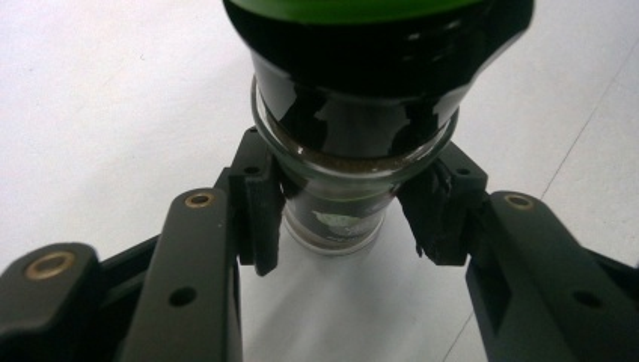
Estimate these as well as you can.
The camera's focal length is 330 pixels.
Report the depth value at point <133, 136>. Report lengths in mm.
Approx. 151 mm
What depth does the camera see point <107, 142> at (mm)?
Approx. 150 mm
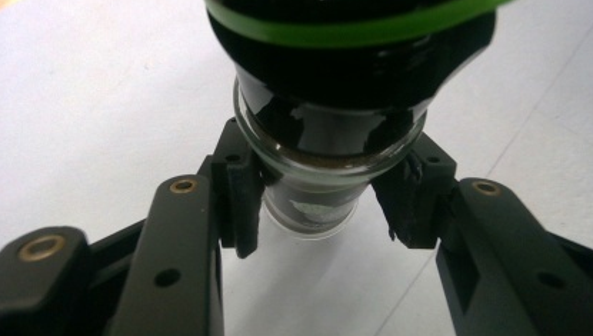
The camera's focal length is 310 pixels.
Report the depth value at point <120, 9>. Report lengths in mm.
Approx. 206 mm
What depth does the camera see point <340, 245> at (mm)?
Approx. 151 mm
